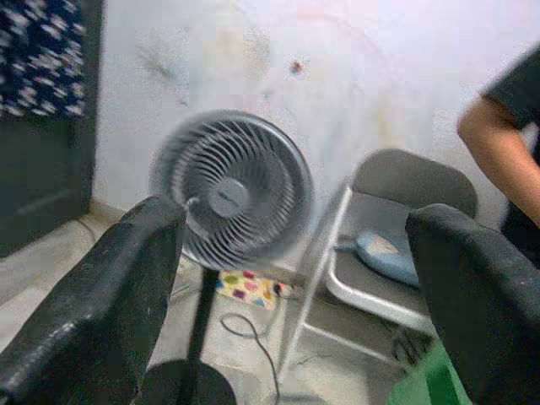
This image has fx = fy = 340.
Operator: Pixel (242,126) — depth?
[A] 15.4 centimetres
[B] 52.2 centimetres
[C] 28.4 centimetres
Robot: B
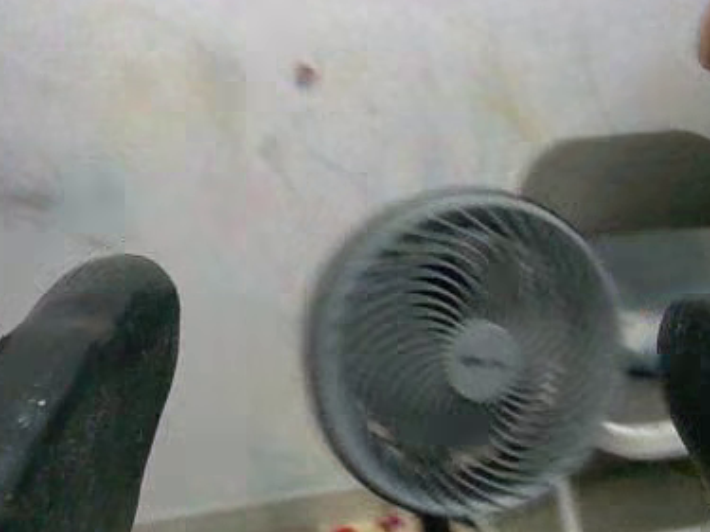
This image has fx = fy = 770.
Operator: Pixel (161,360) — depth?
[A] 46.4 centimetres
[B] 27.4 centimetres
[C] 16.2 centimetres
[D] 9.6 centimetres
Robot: D
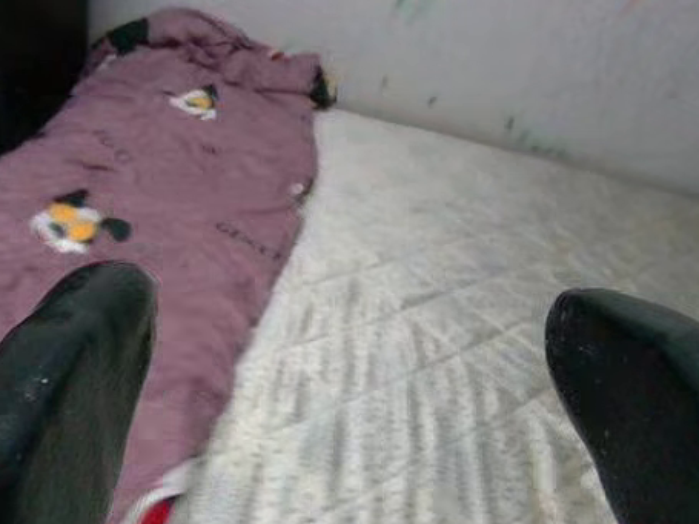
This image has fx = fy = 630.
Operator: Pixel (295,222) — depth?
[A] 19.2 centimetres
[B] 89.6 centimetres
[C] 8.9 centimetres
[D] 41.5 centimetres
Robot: B
